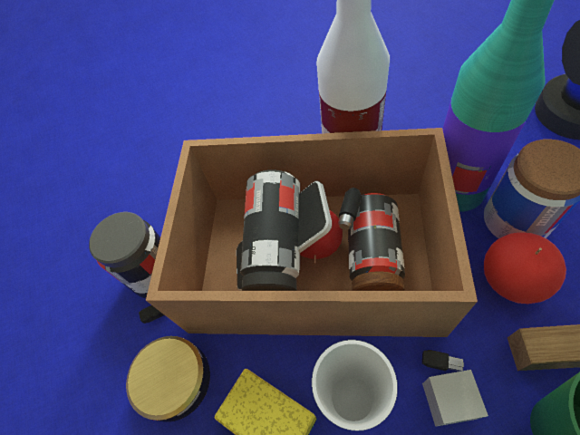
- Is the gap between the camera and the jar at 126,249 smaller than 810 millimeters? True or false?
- true
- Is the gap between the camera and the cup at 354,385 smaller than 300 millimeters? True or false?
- false
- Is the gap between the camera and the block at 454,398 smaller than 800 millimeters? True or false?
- true
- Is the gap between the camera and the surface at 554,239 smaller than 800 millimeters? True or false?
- true
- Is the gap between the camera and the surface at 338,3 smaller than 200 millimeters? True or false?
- false
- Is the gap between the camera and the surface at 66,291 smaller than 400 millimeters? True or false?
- false
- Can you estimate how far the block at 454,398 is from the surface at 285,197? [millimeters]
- approximately 257 millimeters
